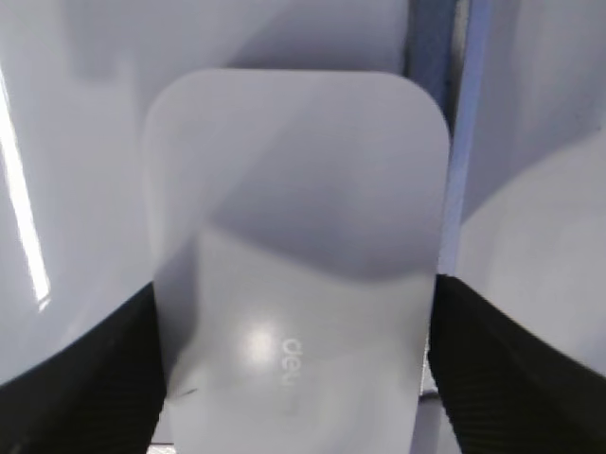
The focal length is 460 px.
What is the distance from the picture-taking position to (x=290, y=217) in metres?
0.096

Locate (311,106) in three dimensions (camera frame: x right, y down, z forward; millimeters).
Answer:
(1, -20, 91)

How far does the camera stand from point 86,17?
11.4cm

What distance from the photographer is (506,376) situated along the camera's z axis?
80 millimetres

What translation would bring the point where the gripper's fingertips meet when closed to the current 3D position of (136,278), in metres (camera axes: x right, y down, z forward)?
(-0.051, -0.004, 0.023)

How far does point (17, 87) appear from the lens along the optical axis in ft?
0.400

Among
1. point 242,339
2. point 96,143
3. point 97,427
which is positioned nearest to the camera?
point 97,427

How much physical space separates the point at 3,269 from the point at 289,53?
11.0 centimetres

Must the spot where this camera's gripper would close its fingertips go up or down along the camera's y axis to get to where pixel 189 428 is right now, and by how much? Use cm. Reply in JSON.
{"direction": "down", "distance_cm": 2.8}

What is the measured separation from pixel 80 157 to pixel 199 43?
0.047m

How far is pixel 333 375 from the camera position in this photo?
0.355ft

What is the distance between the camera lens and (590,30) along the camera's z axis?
118mm

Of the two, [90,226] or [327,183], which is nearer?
[327,183]

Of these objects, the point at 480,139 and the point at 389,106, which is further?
the point at 480,139

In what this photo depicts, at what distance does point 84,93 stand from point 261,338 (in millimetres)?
78

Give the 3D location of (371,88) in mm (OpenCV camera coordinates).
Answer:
(13, -24, 90)

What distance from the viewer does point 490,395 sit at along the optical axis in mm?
86

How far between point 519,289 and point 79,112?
0.462ft

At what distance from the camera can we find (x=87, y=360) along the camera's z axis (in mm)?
81

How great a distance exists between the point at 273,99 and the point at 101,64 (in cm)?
5.5

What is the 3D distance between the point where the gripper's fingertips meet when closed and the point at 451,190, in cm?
5.2

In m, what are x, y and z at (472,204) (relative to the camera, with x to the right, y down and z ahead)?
(0.049, -0.001, 0.138)

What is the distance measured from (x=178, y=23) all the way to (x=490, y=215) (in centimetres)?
10.1

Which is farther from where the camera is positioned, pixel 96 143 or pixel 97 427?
pixel 96 143

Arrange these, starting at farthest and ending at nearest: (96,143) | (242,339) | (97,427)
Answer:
(96,143) → (242,339) → (97,427)

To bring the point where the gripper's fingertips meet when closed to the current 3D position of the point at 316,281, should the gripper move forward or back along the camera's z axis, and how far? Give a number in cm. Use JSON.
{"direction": "back", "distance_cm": 2.1}

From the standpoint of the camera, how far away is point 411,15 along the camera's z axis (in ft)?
0.363
